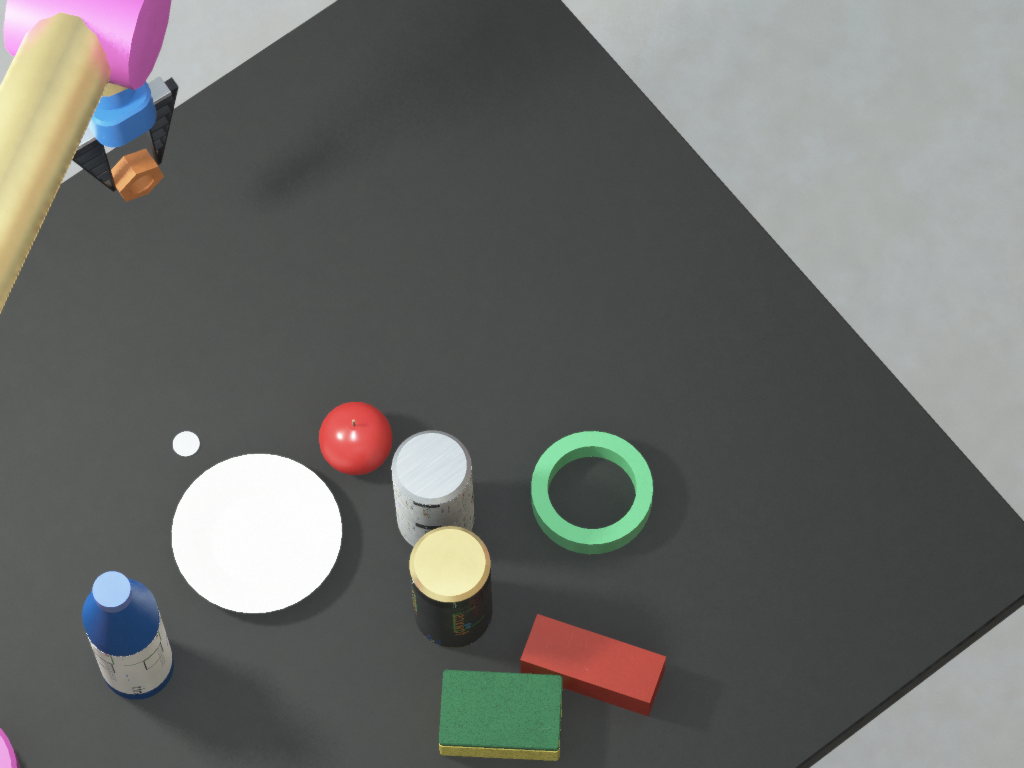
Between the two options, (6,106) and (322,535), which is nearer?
(6,106)

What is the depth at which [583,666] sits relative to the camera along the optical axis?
2.799 metres

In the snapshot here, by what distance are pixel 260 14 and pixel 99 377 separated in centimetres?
116.3

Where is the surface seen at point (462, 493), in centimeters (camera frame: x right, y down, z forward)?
(-4.1, 9.0, 277.9)

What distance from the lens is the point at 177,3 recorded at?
13.226 feet

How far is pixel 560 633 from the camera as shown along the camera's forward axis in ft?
9.222

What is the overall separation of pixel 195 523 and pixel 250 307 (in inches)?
8.34

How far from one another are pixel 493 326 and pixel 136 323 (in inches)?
12.34

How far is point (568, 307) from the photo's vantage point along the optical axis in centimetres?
296.9

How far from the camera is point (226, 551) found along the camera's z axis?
287.7 cm

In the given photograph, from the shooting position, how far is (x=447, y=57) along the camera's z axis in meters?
3.069

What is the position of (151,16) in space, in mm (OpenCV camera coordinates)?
(-273, -278, 2556)

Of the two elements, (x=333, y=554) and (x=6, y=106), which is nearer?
(x=6, y=106)

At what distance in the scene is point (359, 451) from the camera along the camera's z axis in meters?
2.862

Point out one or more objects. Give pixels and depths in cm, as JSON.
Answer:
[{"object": "can", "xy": [451, 586], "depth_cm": 273.7}, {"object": "sponge", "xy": [500, 715], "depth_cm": 278.6}]

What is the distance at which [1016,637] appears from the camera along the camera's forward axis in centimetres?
370.6

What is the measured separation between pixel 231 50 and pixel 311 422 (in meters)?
1.170
